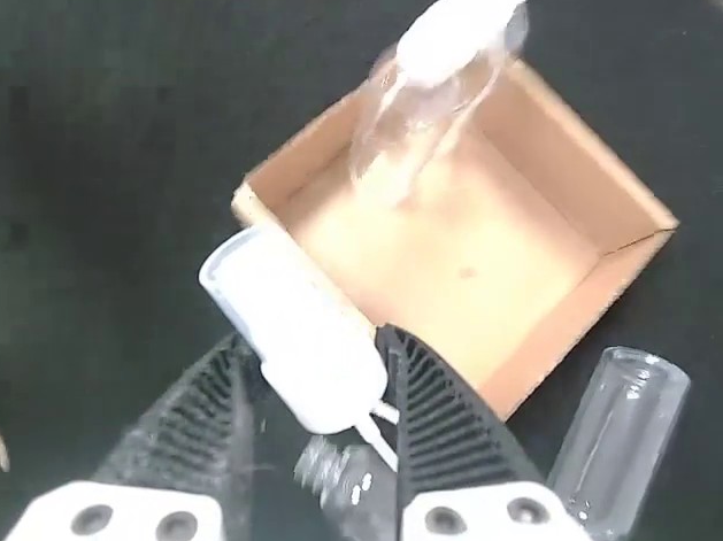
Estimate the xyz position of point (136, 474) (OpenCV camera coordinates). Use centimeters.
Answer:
(-3.6, 3.2, 8.3)

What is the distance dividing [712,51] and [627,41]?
0.198ft

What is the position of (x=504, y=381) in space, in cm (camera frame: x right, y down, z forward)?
(6.8, 5.3, 25.1)

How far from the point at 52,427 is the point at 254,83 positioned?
0.21m

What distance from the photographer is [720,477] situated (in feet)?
0.93

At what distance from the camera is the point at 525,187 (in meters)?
0.30

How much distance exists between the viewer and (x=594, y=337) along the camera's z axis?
289mm

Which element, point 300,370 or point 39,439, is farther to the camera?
point 39,439

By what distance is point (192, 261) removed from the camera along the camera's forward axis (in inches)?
10.75

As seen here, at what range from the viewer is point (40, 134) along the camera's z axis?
10.91 inches

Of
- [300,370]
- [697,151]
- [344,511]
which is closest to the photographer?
[300,370]

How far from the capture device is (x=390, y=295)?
0.918 feet

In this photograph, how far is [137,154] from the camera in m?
0.28

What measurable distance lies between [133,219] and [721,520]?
1.147ft

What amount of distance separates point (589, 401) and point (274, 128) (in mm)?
224

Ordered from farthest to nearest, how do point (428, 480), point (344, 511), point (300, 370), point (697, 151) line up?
point (697, 151) > point (344, 511) > point (300, 370) > point (428, 480)

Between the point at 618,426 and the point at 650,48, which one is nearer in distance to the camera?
the point at 618,426

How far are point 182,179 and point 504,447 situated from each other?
0.786 feet

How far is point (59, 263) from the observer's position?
26.6 cm

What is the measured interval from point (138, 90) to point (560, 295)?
26.0 cm

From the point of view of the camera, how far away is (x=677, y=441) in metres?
0.28

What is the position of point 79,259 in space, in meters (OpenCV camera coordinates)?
(-0.145, -0.006, 0.267)
